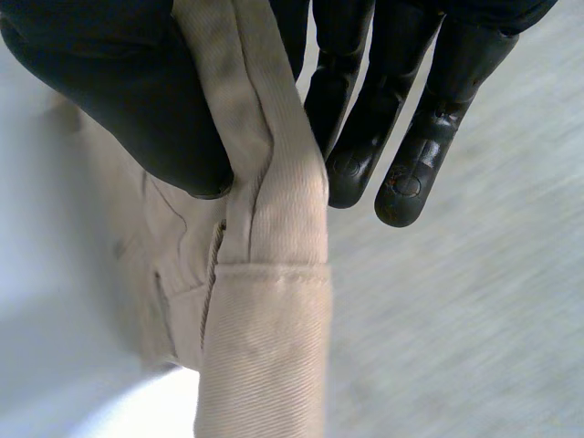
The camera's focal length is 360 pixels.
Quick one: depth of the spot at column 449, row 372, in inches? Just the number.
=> 17
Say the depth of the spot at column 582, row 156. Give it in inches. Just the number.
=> 19
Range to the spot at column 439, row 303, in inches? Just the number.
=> 18
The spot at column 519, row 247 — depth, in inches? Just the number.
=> 19
